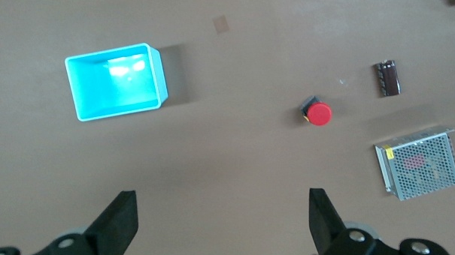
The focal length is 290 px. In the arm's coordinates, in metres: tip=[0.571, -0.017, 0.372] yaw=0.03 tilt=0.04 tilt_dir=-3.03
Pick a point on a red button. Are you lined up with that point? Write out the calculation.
Red button: pixel (320, 113)
Spot straight below the gripper: (246, 101)
Error right in the image ≈ 0.120 m
Error up in the image ≈ -0.012 m
Image right, in the arm's axes = (cos(yaw), sin(yaw)) = (cos(0.03), sin(0.03)) = (1.000, 0.030)
Image up, in the arm's axes = (-sin(yaw), cos(yaw)) = (-0.030, 1.000)
Move = error right × image right + error up × image up = 0.120 × (1.000, 0.030) + (-0.012) × (-0.030, 1.000) = (0.120, -0.008) m
New position = tip + move = (0.571, -0.017) + (0.120, -0.008) = (0.691, -0.025) m
Length of the move = √(0.120² + (-0.008)²) = 0.120 m
Lined up (within 0.02 m)? 0.120 ≥ 0.02, so no
